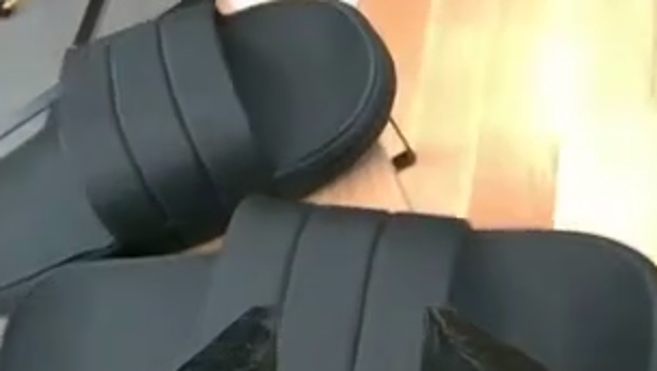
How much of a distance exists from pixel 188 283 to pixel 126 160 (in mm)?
50

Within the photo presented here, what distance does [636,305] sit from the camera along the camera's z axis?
177 mm

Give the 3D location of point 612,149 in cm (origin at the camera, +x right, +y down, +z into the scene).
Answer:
(15.1, -1.9, 38.2)

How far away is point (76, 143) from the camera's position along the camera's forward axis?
243 mm

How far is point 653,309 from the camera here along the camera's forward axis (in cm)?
17.5

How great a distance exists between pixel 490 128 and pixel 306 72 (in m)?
0.191

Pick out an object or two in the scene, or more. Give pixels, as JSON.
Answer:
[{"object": "wide strap", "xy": [352, 285]}]

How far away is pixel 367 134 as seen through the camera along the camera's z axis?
253mm

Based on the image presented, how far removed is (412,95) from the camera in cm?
45.3

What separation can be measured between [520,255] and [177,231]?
0.121 m

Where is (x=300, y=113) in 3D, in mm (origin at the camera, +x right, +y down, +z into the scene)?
(-11, -26, 253)

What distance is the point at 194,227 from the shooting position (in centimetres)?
24.8

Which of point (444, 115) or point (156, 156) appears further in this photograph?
point (444, 115)

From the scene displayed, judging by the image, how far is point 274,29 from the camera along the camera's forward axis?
0.266 m

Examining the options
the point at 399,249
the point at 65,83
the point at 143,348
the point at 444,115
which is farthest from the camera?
the point at 444,115

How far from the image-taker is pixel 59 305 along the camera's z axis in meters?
0.254

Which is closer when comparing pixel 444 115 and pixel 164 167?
pixel 164 167

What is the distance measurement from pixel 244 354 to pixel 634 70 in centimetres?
37.1
